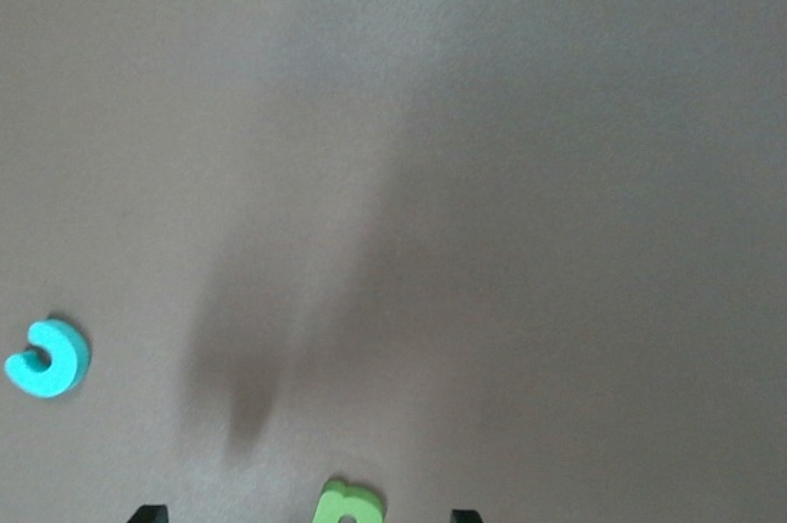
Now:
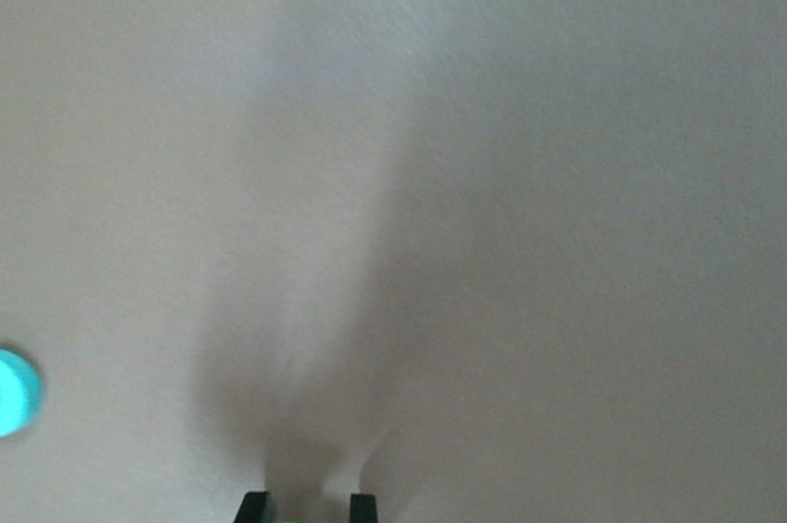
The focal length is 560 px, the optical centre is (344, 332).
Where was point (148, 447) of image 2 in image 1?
[182, 403]
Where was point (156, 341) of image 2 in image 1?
[188, 310]
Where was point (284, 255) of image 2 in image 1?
[299, 233]
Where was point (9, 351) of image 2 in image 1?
[62, 320]
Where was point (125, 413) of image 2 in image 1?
[162, 373]
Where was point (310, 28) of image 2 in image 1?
[320, 35]
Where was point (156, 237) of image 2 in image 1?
[187, 219]
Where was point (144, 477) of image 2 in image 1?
[179, 430]
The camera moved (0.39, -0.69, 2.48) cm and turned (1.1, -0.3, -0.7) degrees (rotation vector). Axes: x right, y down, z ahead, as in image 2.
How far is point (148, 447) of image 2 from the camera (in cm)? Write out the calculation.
In image 1: (182, 403)
Lens distortion: small
Without the rotation = (182, 403) rotated by (-1.1, 0.3, 0.7) degrees = (184, 412)
Disparity in x = 184 - 148 = 36 px
Pixels from centre = 184 - 344 = -160 px
Depth = (focal length × move right - pixels from centre × move ahead) / disparity = (560 × 0.39 - (-160) × 2.48) / 36 = (218.4 - (-396.8)) / 36 = 615.2 / 36 = 17.1 cm
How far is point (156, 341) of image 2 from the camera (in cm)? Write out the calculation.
In image 1: (188, 310)
Lens distortion: small
Without the rotation = (188, 310) rotated by (-1.1, 0.3, 0.7) degrees = (191, 319)
Disparity in x = 191 - 156 = 35 px
Pixels from centre = 191 - 344 = -153 px
Depth = (focal length × move right - pixels from centre × move ahead) / disparity = (560 × 0.39 - (-153) × 2.48) / 35 = (218.4 - (-379.44)) / 35 = 597.84 / 35 = 17.1 cm
